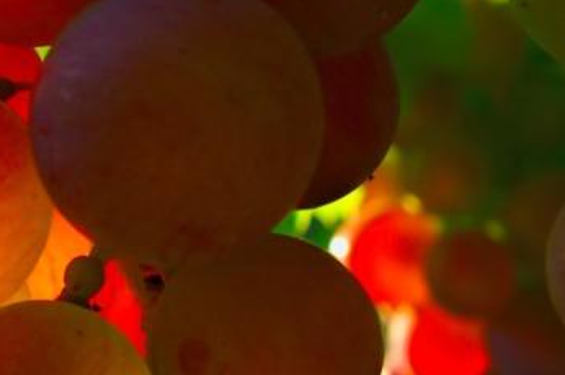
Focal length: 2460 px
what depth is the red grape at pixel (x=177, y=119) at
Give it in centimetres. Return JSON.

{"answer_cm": 14.4}

